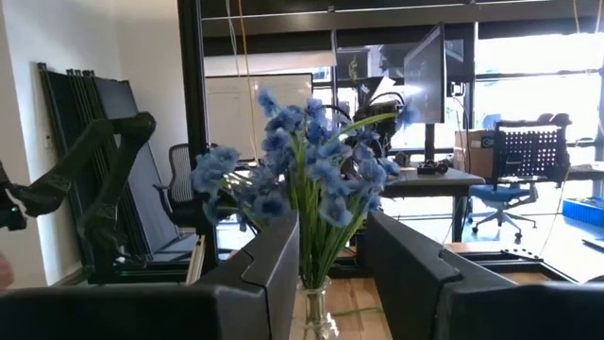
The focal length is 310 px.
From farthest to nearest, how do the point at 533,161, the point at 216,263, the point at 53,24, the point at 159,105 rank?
1. the point at 159,105
2. the point at 53,24
3. the point at 533,161
4. the point at 216,263

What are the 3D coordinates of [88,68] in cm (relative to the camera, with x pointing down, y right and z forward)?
(-94.1, -203.6, 280.3)

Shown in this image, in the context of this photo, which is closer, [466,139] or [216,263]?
[216,263]

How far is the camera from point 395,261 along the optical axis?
78mm

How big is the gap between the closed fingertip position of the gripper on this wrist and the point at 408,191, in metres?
0.966

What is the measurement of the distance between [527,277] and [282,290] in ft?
2.463

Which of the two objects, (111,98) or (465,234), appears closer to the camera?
(111,98)

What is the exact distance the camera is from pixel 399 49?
3187mm

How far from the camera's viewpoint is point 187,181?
8.237ft

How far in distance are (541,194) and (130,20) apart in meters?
4.731

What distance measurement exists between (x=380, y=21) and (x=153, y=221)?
3.019 m

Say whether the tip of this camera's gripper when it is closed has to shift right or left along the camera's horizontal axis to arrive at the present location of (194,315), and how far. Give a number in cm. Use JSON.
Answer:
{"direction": "left", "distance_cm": 2.4}

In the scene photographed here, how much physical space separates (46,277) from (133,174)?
1.117 meters

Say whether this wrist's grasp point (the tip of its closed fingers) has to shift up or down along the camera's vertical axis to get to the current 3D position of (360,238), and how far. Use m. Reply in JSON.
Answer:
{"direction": "down", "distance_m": 0.135}

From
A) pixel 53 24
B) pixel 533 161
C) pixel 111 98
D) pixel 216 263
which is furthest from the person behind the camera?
pixel 111 98

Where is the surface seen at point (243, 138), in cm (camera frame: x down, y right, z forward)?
(-33.1, -66.5, 317.8)

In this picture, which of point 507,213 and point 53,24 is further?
point 507,213

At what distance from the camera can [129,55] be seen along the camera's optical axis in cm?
315.3

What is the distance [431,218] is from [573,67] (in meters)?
2.251

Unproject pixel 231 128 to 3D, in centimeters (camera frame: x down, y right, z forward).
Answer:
(-42.7, -79.0, 316.4)

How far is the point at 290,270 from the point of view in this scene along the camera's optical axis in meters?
0.083

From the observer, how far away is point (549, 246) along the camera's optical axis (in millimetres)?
2853

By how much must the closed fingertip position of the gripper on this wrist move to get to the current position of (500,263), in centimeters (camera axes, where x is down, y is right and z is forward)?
(18.8, 41.4, 56.2)

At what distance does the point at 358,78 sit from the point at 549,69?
6.978ft

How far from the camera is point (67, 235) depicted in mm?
2862

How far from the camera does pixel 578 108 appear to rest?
3383 millimetres

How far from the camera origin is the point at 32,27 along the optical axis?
2316 millimetres
